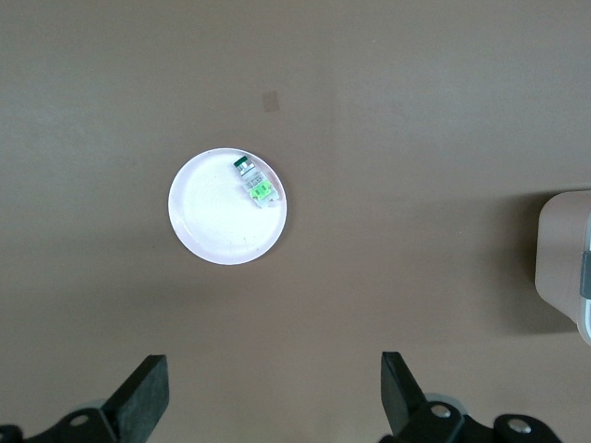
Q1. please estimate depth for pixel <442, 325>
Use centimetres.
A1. 63.1 cm

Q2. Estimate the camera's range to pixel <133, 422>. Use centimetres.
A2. 11.9 cm

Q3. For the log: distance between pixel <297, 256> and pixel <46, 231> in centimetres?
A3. 40.9 cm

